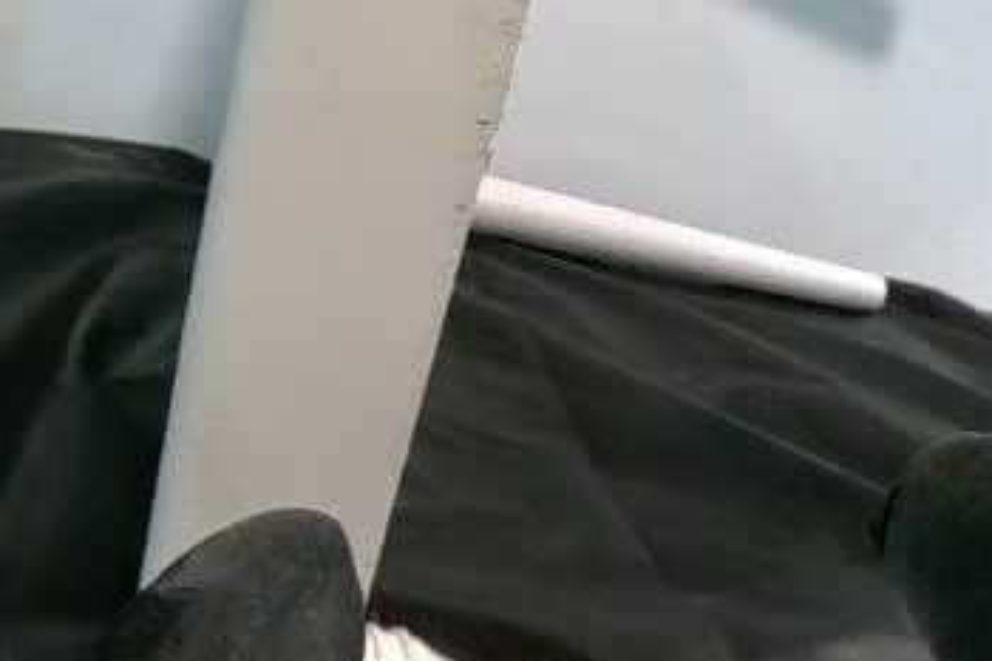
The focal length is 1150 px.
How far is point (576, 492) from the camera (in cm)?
39.9
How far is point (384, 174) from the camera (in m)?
0.167
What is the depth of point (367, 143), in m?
0.165
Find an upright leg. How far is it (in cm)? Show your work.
Location: (364, 123)
Edge pixels: (224, 124), (480, 173)
Size in pixels = √((480 - 224)² + (173 - 124)²) = 261 px
Real size ≈ 3.7 cm
Depth = focal length × real size / size in pixels = 1150 × 3.7 / 261 = 16.3 cm
